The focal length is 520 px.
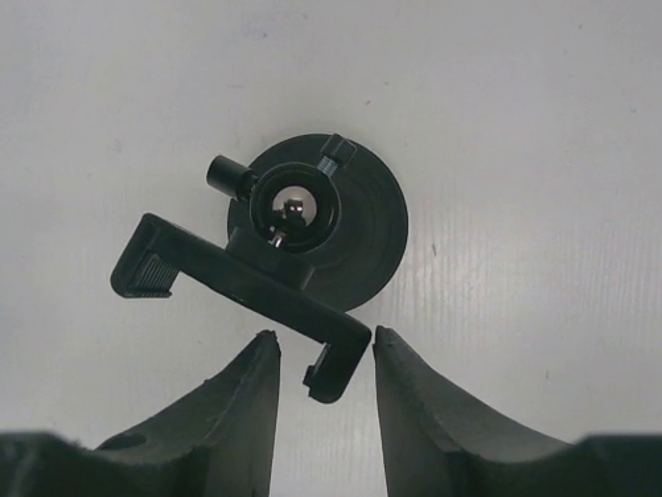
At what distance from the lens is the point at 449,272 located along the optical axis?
32.7cm

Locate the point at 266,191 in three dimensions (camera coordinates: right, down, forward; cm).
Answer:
(-1.9, -1.7, 15.3)

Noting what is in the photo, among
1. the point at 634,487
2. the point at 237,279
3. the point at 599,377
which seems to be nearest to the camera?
the point at 634,487

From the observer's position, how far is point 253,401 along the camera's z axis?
10.2 centimetres

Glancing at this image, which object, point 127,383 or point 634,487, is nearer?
point 634,487

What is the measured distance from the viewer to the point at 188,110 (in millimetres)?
332

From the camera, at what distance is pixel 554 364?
324 mm

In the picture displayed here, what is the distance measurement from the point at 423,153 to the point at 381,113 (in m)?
0.037

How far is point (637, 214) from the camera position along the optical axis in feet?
1.065

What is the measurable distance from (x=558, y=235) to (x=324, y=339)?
0.780 feet

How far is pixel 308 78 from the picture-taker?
13.01 inches

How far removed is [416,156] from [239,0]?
14.9cm

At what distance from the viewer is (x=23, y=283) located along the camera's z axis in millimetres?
333

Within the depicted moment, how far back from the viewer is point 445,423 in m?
0.079

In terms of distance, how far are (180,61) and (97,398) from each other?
8.83 inches

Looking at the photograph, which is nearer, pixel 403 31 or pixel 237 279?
pixel 237 279

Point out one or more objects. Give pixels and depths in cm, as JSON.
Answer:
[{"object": "black clamp holder", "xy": [238, 274], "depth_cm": 14.1}]

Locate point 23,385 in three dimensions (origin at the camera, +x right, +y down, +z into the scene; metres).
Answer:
(-0.203, 0.090, 0.332)
